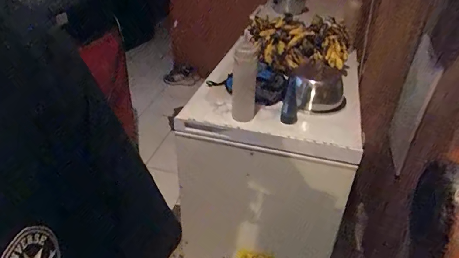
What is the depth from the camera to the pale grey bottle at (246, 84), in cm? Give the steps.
Edges: (246, 40), (242, 122)
True size across the view: about 22.9 cm
Size in the image = sqrt((246 - 242)^2 + (122 - 40)^2) = 82 px
Focal length: about 350 px
Depth = focal length * true size / size in the image = 350 * 22.9 / 82 = 97.7 cm
